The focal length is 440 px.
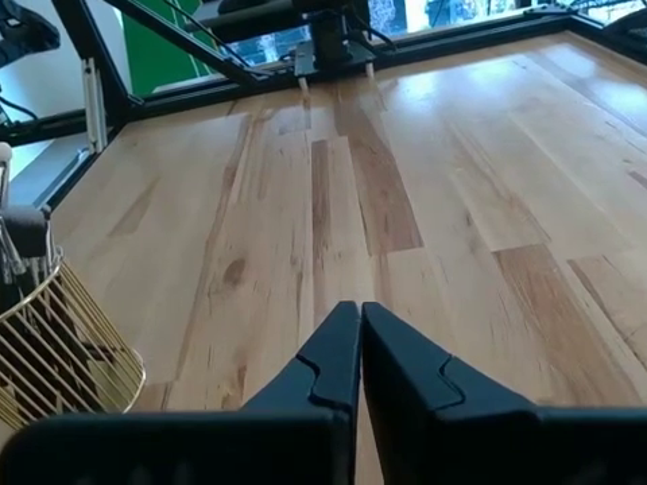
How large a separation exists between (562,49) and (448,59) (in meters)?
0.156

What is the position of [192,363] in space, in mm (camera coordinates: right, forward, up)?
(-88, 292, -81)

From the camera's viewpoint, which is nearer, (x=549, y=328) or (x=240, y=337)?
(x=549, y=328)

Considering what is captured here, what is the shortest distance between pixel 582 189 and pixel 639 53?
1.007 ft

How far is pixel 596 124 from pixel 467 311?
284 mm

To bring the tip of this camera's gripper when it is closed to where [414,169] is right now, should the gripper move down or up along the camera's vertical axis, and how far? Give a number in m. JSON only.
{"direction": "up", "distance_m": 0.091}

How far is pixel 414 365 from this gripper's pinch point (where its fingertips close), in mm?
38

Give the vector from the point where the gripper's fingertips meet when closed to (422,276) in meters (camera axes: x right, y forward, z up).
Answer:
(0.061, 0.205, -0.006)

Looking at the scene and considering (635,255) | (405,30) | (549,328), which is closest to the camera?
(549,328)

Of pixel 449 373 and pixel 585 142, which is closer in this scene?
pixel 449 373

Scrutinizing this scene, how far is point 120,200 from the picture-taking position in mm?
505

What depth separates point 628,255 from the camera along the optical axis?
29.1cm

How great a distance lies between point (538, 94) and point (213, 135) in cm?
41.7

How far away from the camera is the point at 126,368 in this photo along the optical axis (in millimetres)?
275

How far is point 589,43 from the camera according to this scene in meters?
0.603

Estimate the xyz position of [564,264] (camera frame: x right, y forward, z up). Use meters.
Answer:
(0.164, 0.296, -0.015)

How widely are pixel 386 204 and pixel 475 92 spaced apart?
259 mm

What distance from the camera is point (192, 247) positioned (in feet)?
1.316

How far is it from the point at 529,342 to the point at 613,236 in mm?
119

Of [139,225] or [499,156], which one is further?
[139,225]

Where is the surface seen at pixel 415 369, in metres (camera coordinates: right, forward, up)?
(0.015, 0.071, -0.021)

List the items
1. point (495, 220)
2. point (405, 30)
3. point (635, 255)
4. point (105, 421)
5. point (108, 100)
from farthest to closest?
point (405, 30) → point (108, 100) → point (495, 220) → point (635, 255) → point (105, 421)

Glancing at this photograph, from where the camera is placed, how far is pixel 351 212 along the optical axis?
0.395 m

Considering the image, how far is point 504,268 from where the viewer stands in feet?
0.998

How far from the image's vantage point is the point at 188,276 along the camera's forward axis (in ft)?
1.204

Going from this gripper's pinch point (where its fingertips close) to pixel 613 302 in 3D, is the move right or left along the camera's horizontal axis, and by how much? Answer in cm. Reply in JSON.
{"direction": "right", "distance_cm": 16.7}

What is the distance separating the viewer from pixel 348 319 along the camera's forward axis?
0.093 meters
